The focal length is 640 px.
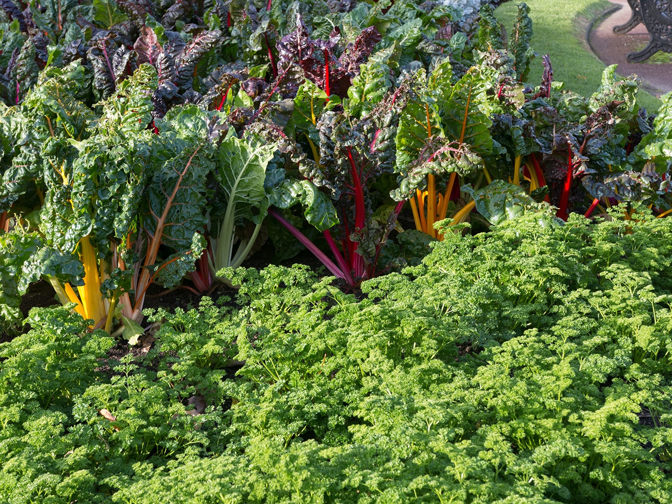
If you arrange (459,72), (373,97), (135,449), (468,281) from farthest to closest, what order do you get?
(459,72)
(373,97)
(468,281)
(135,449)

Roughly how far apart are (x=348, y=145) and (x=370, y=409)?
198 cm

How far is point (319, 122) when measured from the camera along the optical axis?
13.6ft

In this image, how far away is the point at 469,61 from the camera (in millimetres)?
5676

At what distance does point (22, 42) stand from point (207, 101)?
8.84 feet

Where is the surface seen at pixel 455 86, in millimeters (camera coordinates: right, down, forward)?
(773, -1070, 4124)

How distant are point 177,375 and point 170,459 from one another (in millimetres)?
362

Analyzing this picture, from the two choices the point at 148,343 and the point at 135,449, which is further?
the point at 148,343

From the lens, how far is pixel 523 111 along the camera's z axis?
4.68 metres

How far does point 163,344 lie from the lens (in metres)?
3.16

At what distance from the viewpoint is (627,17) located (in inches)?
452

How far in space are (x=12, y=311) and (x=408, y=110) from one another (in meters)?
2.58

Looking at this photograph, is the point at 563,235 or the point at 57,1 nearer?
the point at 563,235

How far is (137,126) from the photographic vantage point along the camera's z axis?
365cm

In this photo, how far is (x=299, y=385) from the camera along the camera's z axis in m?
2.85

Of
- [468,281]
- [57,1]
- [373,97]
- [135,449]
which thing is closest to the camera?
[135,449]

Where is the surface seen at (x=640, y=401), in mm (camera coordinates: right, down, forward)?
(1186, 583, 2490)

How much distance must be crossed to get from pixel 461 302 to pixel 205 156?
6.11ft

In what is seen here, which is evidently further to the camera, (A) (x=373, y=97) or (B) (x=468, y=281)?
(A) (x=373, y=97)

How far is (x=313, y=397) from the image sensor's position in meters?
2.75

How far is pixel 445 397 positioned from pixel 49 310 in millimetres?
1936

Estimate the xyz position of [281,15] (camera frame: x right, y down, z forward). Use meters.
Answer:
(-0.54, -2.31, 6.24)

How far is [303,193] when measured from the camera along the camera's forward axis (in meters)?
4.02
